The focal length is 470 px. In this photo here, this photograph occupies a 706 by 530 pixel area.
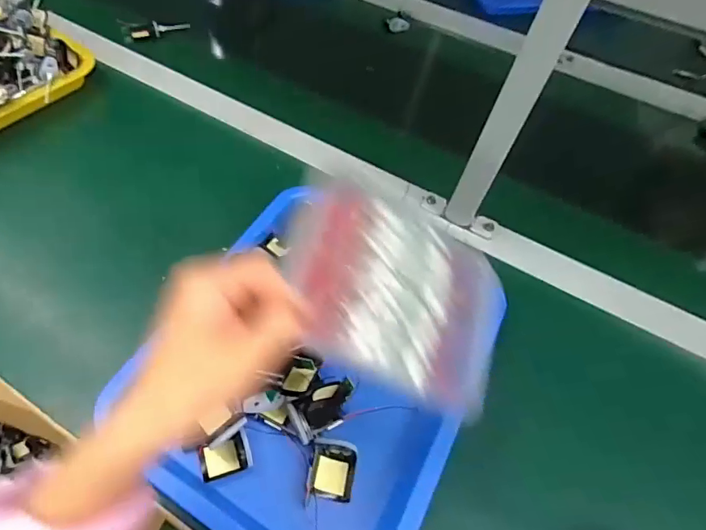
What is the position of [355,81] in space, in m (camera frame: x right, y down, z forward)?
(0.000, -0.353, 0.906)

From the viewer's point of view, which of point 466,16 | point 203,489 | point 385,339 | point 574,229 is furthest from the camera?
point 466,16

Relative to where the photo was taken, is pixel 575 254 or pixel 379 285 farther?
pixel 575 254

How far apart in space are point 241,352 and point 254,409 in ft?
0.572

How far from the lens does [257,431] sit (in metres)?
0.395

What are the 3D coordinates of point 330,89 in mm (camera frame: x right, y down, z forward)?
(-48, -354, 942)

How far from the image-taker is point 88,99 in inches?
22.67

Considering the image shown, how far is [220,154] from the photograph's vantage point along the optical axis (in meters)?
0.526

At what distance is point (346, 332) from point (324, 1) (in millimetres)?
821

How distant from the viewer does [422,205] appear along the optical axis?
23.30 inches

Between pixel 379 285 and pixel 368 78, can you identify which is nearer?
pixel 379 285

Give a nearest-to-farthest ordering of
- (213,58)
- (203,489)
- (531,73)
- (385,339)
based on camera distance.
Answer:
(385,339), (203,489), (531,73), (213,58)

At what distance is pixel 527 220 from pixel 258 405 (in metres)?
0.484

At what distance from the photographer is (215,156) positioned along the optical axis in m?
0.524

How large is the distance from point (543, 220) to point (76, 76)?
2.186 ft

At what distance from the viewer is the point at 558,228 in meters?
0.662

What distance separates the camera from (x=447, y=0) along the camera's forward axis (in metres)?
0.847

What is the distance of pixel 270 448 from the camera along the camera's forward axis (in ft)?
1.284

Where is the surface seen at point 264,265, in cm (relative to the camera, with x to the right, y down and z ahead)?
(-4.9, 0.0, 25.2)

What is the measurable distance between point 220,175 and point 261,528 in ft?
1.176

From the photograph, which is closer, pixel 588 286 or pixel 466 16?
pixel 588 286

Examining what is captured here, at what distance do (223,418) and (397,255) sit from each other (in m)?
0.200

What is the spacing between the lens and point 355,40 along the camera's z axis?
34.71 inches
